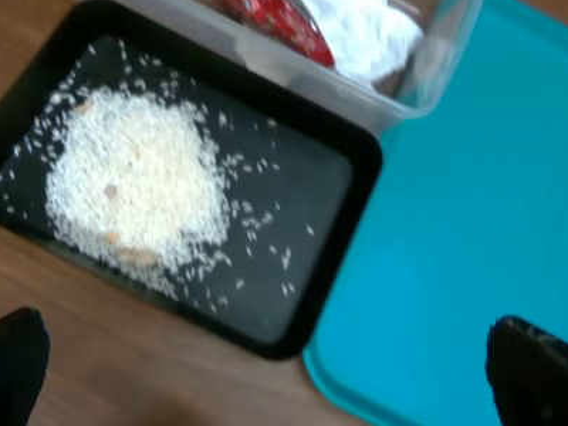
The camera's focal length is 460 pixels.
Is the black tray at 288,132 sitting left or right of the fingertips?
My answer: right.
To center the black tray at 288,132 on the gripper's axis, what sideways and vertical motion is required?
It's 1.5cm right and 7.1cm down in the gripper's frame.
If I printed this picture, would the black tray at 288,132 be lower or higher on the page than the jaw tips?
The black tray at 288,132 is higher in the picture.
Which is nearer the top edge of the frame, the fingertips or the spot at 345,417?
The fingertips are nearer the top of the frame than the spot at 345,417.
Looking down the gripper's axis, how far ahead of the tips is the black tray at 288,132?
29.8cm from the fingertips.
